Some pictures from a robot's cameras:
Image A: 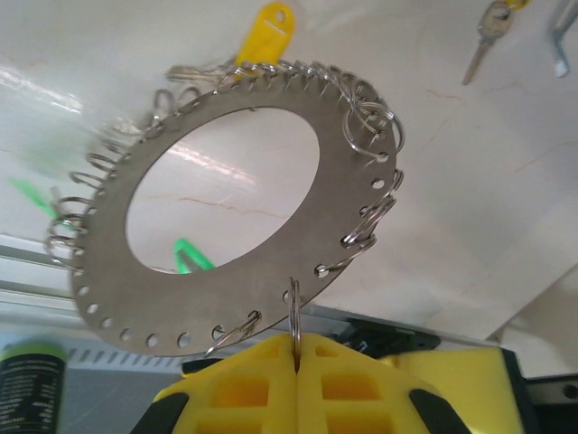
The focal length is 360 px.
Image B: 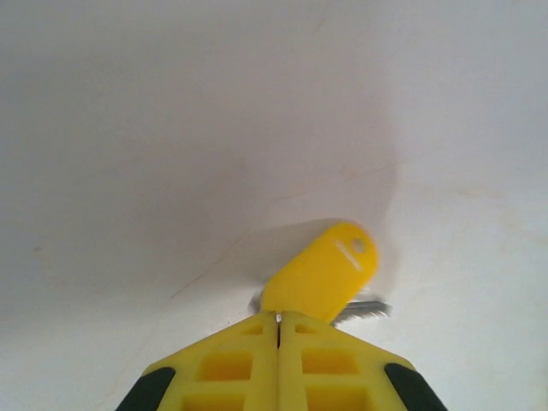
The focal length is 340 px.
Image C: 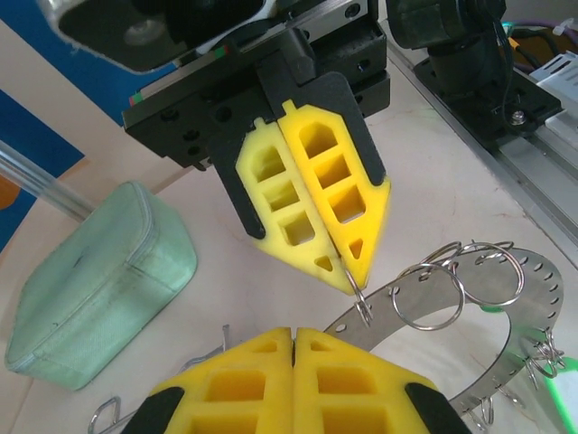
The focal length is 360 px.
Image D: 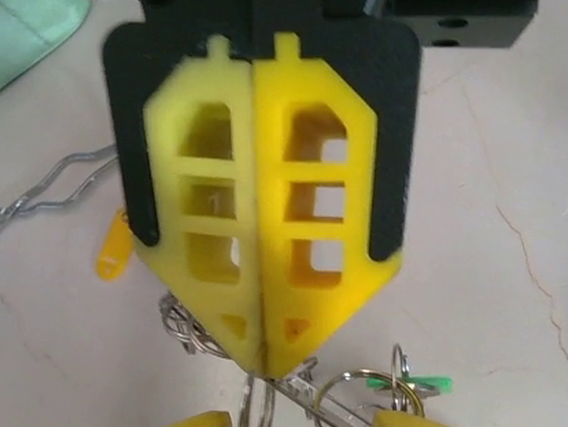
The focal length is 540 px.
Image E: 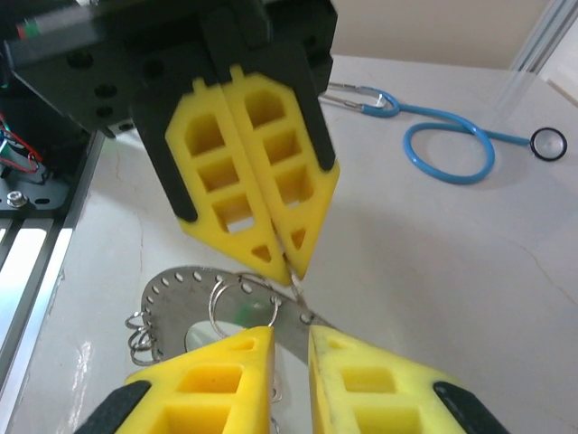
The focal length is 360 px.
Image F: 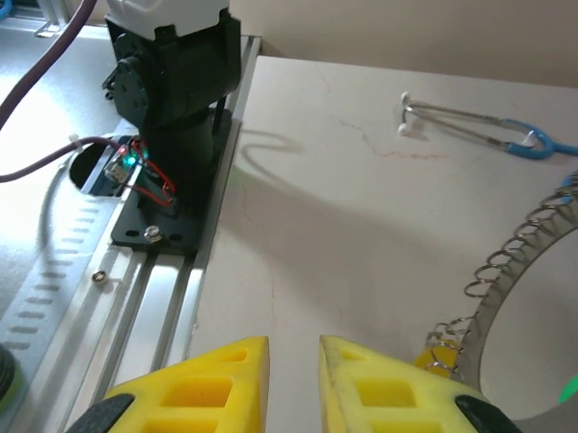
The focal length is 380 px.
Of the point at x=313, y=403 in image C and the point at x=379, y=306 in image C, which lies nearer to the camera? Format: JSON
{"estimate": "point at x=313, y=403 in image C"}
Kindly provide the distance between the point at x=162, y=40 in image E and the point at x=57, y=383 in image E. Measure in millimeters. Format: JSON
{"estimate_mm": 212}
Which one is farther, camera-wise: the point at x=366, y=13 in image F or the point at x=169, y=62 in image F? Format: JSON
{"estimate": "point at x=366, y=13 in image F"}
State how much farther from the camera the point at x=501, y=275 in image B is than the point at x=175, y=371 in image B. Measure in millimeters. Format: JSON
{"estimate_mm": 70}
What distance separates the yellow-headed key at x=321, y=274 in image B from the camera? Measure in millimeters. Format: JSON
{"estimate_mm": 111}
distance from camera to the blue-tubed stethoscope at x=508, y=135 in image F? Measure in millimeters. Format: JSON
{"estimate_mm": 452}
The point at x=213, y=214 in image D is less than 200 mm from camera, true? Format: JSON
{"estimate": true}
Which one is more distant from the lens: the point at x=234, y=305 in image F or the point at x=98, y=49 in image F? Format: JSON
{"estimate": "point at x=98, y=49 in image F"}
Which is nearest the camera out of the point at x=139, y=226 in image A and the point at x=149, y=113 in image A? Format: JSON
{"estimate": "point at x=149, y=113 in image A"}
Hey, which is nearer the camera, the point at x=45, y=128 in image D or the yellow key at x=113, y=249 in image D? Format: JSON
{"estimate": "yellow key at x=113, y=249 in image D"}
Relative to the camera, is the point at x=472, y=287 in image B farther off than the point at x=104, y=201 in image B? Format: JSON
{"estimate": true}
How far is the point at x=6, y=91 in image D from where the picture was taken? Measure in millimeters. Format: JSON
{"estimate_mm": 444}
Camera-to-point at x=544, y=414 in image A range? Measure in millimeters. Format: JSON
{"estimate_mm": 150}
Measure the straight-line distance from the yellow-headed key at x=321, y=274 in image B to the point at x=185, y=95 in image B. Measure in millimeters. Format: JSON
{"estimate_mm": 72}
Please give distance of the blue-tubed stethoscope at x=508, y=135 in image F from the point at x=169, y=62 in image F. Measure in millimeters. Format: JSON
{"estimate_mm": 400}
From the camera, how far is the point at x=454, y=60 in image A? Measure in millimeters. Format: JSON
{"estimate_mm": 246}
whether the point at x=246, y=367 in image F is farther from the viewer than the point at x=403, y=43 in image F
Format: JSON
{"estimate": false}
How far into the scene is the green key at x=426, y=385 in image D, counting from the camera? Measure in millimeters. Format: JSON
{"estimate_mm": 230}
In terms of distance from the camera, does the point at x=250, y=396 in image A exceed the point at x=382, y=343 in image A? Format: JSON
{"estimate": false}
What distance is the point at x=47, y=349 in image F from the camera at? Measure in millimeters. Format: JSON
{"estimate_mm": 244}
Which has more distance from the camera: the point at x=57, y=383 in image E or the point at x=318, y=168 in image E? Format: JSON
{"estimate": "point at x=57, y=383 in image E"}
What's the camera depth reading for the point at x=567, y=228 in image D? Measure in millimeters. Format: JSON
{"estimate_mm": 234}
